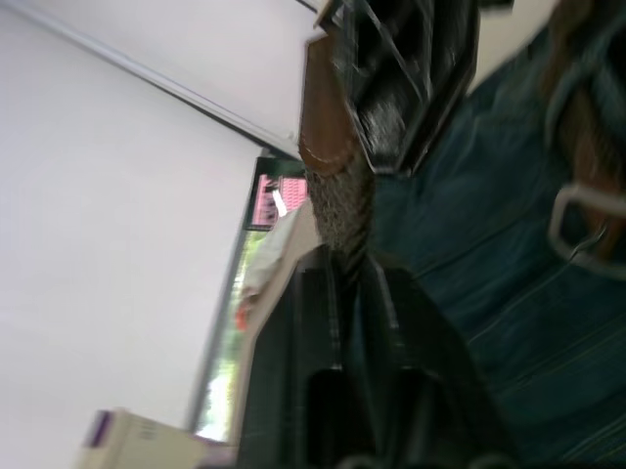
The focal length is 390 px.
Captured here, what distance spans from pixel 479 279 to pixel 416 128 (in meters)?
0.188

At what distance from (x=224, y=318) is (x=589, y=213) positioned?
793mm

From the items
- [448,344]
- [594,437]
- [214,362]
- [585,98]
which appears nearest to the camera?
[448,344]

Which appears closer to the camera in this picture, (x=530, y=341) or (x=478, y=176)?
(x=530, y=341)

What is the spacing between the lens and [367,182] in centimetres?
8.5

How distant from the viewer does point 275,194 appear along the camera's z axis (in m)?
0.971

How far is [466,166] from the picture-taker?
0.308m

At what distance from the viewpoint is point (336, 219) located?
0.293ft

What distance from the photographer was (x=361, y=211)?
8.6 cm

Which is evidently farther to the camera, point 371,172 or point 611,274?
point 611,274

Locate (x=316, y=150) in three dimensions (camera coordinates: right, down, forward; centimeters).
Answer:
(0.1, -1.9, 9.2)

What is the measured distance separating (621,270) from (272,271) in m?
0.542

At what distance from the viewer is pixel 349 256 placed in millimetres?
87

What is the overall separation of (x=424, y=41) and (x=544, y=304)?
16.7 centimetres

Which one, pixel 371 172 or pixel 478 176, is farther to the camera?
pixel 478 176

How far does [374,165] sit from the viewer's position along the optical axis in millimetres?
78

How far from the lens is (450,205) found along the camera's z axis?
30.5 centimetres

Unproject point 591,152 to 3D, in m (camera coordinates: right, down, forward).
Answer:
(0.149, -0.042, 0.202)

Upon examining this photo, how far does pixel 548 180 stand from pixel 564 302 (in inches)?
3.04

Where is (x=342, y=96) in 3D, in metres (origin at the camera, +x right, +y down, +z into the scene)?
(0.007, -0.032, 0.090)

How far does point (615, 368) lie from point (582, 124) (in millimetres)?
136

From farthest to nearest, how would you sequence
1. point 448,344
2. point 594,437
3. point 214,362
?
point 214,362 → point 594,437 → point 448,344

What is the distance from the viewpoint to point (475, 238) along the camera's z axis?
256mm
